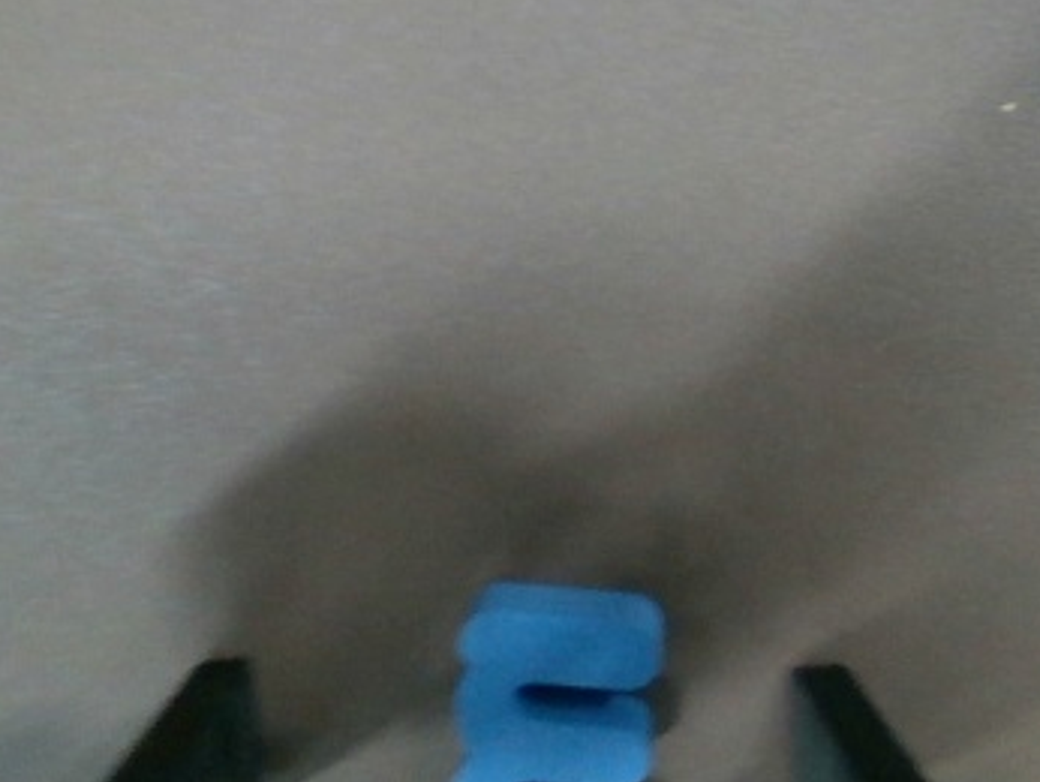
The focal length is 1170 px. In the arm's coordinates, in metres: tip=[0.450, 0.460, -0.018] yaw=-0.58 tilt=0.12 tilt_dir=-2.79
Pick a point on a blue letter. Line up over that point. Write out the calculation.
Blue letter: pixel (554, 729)
Going straight down, the gripper lands at: (528, 693)
Gap right in the picture ≈ 0.006 m
Gap up in the picture ≈ 0.010 m, after correcting for the viewing angle (in raw pixels, the point is below the landing spot)
Picture right, in the arm's axes = (cos(yaw), sin(yaw)) = (cos(-0.58), sin(-0.58)) = (0.836, -0.548)
Picture up, in the arm's axes = (-sin(yaw), cos(yaw)) = (0.548, 0.836)
Move = gap right × picture right + gap up × picture up = 0.006 × (0.836, -0.548) + 0.010 × (0.548, 0.836) = (0.010, 0.005) m
Goal = tip + move = (0.450, 0.460) + (0.010, 0.005) = (0.460, 0.465) m
Length of the move = √(0.010² + 0.005²) = 0.011 m
Already lined up (within 0.02 m)? 0.011 < 0.02, so yes
